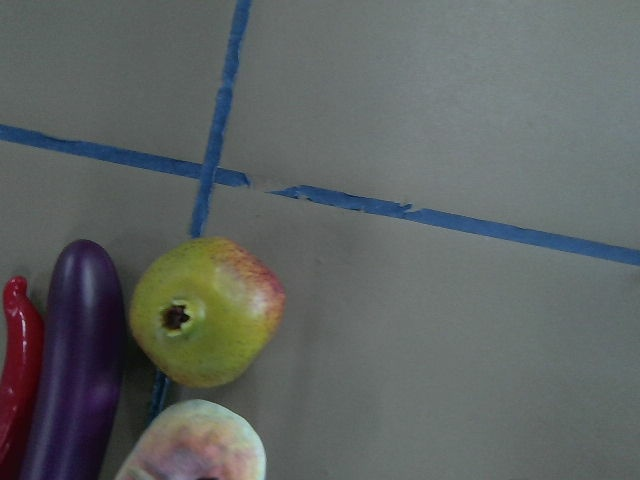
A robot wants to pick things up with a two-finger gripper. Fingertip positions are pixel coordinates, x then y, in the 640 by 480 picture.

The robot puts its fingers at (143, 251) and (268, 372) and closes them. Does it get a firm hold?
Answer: Yes

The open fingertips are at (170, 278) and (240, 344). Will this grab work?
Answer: No

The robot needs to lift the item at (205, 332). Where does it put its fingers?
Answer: [[190, 224], [223, 400]]

